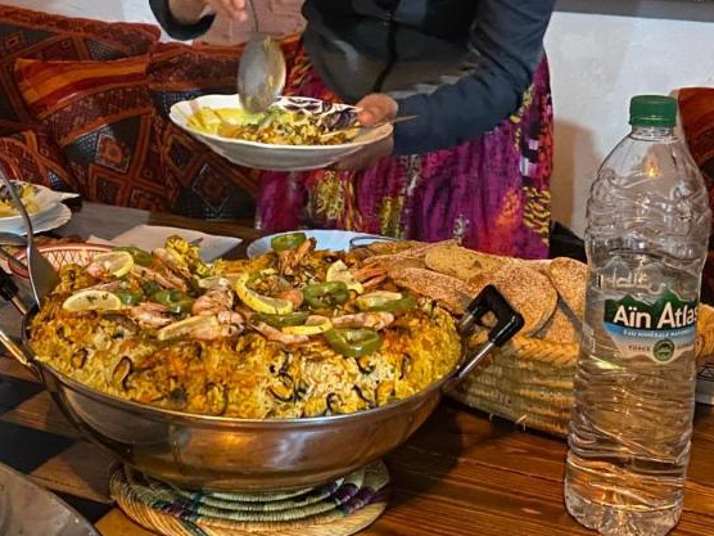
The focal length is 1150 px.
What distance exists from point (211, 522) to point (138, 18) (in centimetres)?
267

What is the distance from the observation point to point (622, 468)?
96 centimetres

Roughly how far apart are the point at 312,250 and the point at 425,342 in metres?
0.25

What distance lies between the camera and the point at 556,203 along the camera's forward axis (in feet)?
9.86

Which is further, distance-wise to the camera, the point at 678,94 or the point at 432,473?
the point at 678,94

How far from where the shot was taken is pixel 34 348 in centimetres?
90

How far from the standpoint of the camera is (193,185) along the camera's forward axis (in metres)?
2.72

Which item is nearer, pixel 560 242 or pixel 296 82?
pixel 296 82

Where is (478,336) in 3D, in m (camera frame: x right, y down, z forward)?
(0.11, 0.06, 1.07)

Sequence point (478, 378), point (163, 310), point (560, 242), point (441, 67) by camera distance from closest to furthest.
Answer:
1. point (163, 310)
2. point (478, 378)
3. point (441, 67)
4. point (560, 242)

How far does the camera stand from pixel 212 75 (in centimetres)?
270

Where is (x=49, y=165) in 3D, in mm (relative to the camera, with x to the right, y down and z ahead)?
(-733, -244, 2703)

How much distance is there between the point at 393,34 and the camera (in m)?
1.89

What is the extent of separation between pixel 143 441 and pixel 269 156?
61 cm

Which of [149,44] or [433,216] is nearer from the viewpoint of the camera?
[433,216]

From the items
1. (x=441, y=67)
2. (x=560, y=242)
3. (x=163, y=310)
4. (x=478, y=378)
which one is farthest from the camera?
(x=560, y=242)

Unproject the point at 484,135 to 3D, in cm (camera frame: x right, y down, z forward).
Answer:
(22, -23, 196)

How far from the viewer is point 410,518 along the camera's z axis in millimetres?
948

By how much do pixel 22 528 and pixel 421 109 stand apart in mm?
1054

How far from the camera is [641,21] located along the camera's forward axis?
2.83 m

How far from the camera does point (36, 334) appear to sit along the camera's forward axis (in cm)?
92

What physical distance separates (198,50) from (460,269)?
66.3 inches

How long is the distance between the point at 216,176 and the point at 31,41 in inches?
26.9
